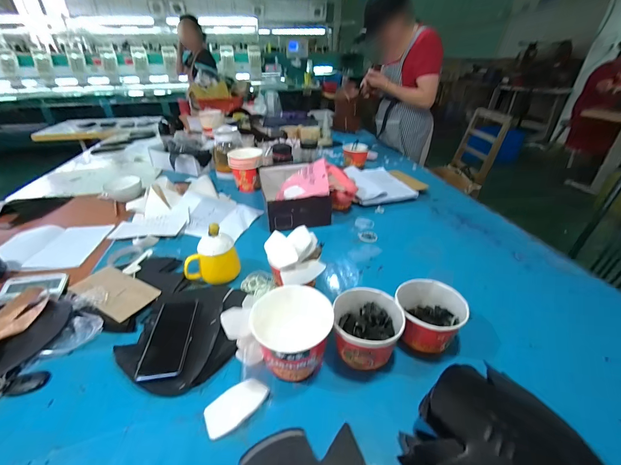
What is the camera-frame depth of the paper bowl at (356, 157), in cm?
136.0
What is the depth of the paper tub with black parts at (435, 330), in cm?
53.7
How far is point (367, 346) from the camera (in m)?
0.466
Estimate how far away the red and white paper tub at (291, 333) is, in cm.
50.1
